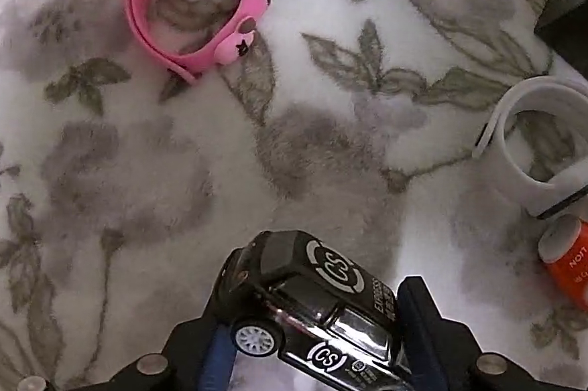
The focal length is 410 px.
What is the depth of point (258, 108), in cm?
14.0
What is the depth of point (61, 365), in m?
0.120
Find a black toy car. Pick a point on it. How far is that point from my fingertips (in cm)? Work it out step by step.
Where the fingertips would meet: at (316, 289), depth: about 13.1 cm
Black toy car: at (286, 294), depth: about 9.4 cm
Ahead = object depth - fingertip depth = 9.4 - 13.1 = -3.7 cm
Right of the fingertips: about -0.7 cm
Down from the fingertips: about -0.8 cm
Straight-line distance = sqrt(ahead^2 + right^2 + down^2) = sqrt((-3.7)^2 + (-0.7)^2 + (-0.8)^2) = 3.8 cm
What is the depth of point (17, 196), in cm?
12.7
